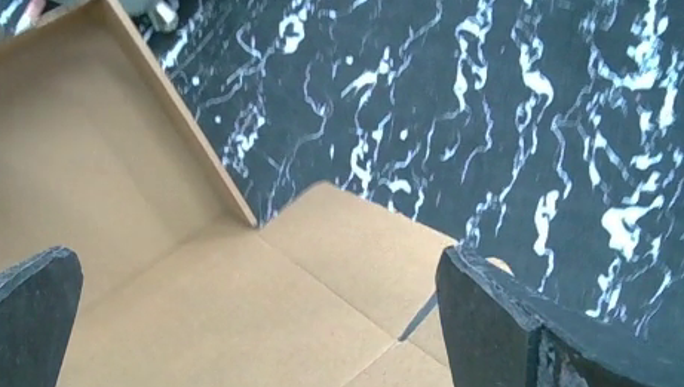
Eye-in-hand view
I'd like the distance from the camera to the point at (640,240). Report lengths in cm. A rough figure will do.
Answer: 47 cm
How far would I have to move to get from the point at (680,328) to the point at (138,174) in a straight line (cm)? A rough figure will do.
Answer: 38 cm
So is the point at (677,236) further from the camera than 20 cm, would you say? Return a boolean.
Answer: True
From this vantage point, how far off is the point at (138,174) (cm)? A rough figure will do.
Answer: 45 cm
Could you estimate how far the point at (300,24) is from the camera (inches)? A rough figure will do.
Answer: 23 in
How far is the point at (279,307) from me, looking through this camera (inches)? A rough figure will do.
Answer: 16 in
